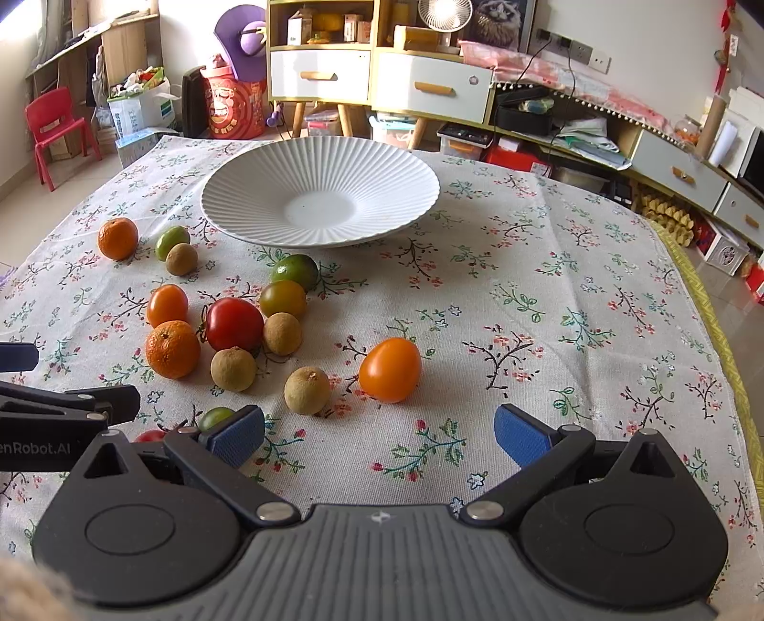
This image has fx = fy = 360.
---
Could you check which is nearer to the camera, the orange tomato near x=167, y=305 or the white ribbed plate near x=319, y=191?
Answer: That would be the orange tomato.
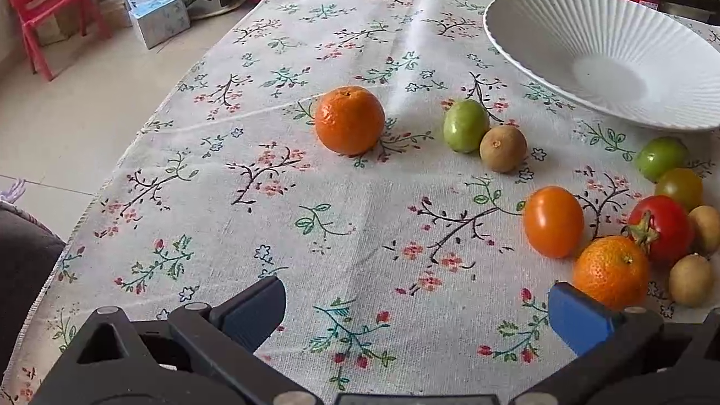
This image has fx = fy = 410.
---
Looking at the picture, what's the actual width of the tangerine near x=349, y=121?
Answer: Somewhere near 4.1 centimetres.
